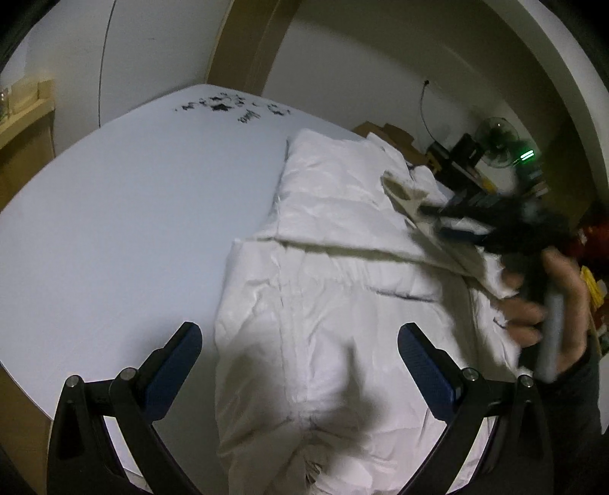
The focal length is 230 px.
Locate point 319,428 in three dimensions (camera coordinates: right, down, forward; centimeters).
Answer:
(1.1, 10.4, 11.2)

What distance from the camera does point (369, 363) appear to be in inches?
6.05

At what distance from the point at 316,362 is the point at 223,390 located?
60mm

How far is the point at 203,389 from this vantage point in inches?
5.50

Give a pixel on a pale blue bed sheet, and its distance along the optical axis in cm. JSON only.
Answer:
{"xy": [126, 213], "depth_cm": 20.1}

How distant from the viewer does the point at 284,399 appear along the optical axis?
0.12 m

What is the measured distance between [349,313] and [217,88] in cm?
75.4

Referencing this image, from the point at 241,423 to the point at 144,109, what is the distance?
0.58 m

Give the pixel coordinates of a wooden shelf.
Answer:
(23, 110)

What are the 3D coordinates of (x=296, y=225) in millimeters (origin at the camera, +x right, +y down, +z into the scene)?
(-3, -24, 188)

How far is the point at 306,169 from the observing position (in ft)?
0.89

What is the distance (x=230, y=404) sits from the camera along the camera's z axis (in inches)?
4.28

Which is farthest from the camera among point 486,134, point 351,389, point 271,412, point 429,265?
point 486,134

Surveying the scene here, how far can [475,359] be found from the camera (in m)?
0.21

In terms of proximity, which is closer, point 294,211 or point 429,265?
point 294,211

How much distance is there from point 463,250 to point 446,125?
1.94m

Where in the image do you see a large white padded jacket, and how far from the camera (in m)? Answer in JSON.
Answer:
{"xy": [335, 274], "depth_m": 0.193}

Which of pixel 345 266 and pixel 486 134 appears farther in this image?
pixel 486 134

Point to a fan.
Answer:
(497,141)

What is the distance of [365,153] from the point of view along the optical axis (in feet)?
1.29

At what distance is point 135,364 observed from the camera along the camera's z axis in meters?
0.13
